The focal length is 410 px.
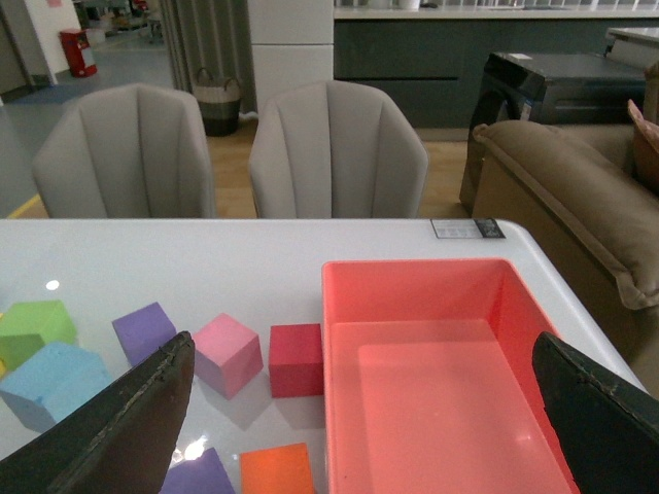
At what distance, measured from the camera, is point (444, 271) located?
54.4 cm

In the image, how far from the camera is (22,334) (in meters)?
0.484

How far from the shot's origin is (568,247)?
111.4 cm

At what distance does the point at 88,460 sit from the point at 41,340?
53.5cm

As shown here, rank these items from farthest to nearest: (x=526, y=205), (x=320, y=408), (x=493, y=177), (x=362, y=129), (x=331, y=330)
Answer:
(x=493, y=177) > (x=526, y=205) > (x=362, y=129) > (x=331, y=330) > (x=320, y=408)

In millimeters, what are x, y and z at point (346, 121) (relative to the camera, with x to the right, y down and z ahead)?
(44, -348, 1094)

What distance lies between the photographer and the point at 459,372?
0.521 metres

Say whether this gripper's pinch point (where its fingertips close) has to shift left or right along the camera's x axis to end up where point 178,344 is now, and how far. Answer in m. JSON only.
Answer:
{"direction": "left", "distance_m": 0.042}

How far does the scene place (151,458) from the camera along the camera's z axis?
8.0cm

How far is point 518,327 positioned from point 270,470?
340 mm

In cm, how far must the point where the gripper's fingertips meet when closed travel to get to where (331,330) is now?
47.9

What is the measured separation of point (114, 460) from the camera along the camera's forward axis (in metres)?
0.069

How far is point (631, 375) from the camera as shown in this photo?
1.740 feet

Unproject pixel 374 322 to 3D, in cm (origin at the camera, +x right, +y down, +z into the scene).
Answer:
(6.4, 10.1, 58.8)

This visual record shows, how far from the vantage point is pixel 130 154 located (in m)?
1.110

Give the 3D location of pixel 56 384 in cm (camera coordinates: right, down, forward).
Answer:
(-27.0, 13.1, 40.0)

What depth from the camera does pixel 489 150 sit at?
1584 millimetres

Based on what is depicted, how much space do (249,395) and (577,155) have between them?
3.944ft

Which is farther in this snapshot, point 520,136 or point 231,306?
point 520,136

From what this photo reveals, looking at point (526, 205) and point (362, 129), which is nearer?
point (362, 129)

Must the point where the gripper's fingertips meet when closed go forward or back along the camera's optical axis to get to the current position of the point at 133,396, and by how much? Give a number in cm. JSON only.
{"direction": "back", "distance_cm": 2.5}

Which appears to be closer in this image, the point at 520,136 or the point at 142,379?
the point at 142,379

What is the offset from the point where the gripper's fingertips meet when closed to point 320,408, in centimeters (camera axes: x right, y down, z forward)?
(-1.9, 16.1, 38.0)

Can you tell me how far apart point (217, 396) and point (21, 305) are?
0.289 metres

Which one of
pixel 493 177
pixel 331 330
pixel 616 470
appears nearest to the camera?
pixel 616 470

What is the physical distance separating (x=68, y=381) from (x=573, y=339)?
0.629 m
